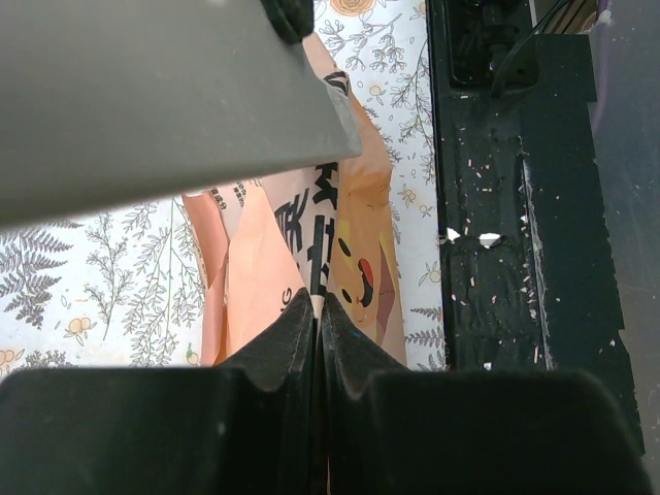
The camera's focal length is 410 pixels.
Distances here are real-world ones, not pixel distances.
d(the spot at pixel [304, 342], the spot at pixel [580, 299]):
267mm
real distance the spot at pixel [212, 378] to the spot at pixel [617, 25]:
445mm
measured depth of the spot at pixel [580, 299]:
284mm
the spot at pixel [617, 25] distance to camera:
336mm
straight-line distance the spot at pixel [136, 357] to the spot at pixel [476, 61]:
352mm
the spot at pixel [136, 357] range from camera:
290mm
the spot at pixel [496, 334] range from camera:
284mm
